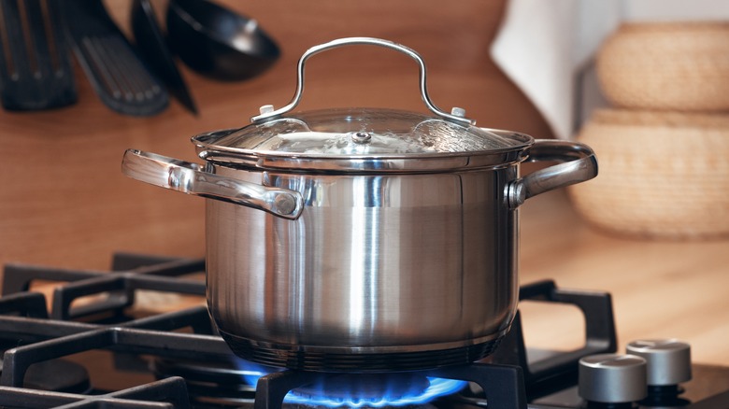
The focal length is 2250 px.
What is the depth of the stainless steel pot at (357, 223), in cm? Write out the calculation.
Opposite edges: (121, 167), (596, 167)
True span ≈ 28.7 cm
Span in the image = 596 - 121 = 475 px
Depth = focal length · true span / span in the image = 2250 · 28.7 / 475 = 135.9 cm
